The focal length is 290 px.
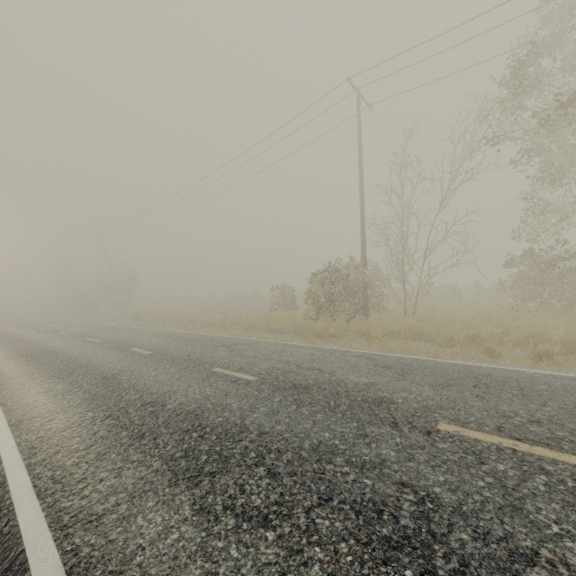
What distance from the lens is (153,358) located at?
27.9ft

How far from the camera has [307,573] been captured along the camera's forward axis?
1971 millimetres

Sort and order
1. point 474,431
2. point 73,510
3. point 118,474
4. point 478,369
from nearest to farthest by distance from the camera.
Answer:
point 73,510
point 118,474
point 474,431
point 478,369

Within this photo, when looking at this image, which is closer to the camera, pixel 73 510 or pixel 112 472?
pixel 73 510

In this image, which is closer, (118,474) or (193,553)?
(193,553)

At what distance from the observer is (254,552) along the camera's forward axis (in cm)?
216

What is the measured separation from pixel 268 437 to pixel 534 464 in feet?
9.21

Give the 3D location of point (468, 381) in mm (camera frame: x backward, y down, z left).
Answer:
(-5270, 1704, -3302)

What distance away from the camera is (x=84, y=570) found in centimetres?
216

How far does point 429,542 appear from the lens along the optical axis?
211 centimetres

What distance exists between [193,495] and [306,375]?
3498 mm

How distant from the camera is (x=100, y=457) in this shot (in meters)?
3.59

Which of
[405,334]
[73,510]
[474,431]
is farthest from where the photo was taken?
[405,334]

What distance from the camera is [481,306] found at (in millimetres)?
15836

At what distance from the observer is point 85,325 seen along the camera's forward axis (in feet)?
67.6

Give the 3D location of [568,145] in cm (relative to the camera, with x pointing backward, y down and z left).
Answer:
(-1162, -575, -1131)

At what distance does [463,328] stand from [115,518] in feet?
36.9

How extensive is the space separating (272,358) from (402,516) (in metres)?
5.50

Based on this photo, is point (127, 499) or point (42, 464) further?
point (42, 464)

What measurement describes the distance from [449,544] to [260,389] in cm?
372

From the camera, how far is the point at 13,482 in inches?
129

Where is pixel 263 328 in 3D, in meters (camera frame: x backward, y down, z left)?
(-14.29, 2.03, 1.23)
